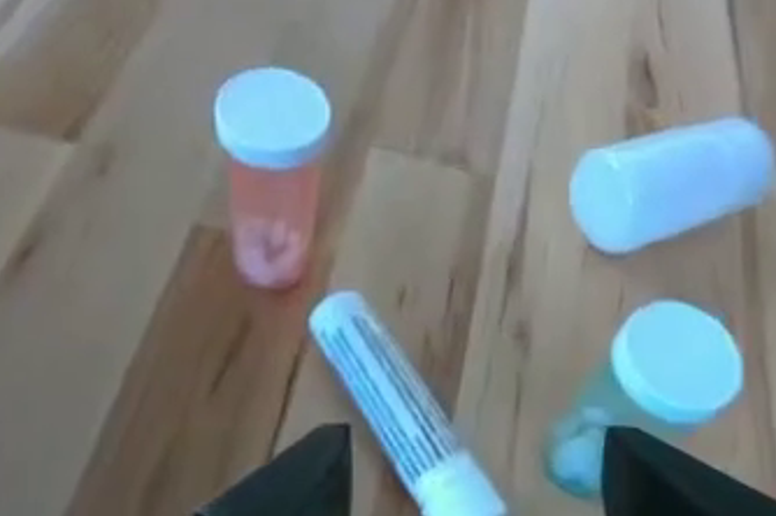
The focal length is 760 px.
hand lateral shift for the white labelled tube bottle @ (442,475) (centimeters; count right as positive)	-0.6
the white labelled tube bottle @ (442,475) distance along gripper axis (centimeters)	6.5
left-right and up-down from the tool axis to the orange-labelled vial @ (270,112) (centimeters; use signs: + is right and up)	(-4.5, +4.4)
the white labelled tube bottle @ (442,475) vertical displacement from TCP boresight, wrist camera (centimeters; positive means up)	-4.1
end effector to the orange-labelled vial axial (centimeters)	8.1
